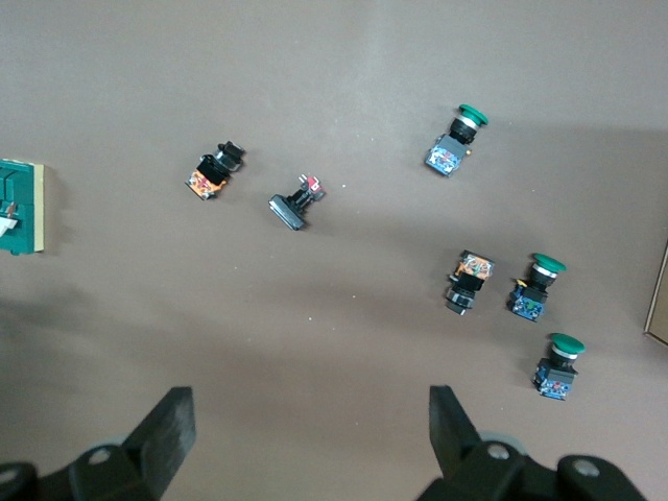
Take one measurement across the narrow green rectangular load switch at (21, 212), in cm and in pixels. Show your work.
Real size ≈ 12.1 cm
Endpoints: (21, 162), (21, 253)
Apparent size = 253 - 162 = 91 px
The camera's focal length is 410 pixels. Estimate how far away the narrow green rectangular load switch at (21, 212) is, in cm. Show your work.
Distance = focal length * real size / apparent size = 410 * 12.1 / 91 = 54.5 cm
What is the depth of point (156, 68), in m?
0.501
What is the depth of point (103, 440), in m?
0.630
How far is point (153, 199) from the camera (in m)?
0.538
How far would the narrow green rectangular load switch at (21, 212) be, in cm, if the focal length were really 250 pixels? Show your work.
Distance = focal length * real size / apparent size = 250 * 12.1 / 91 = 33.2 cm
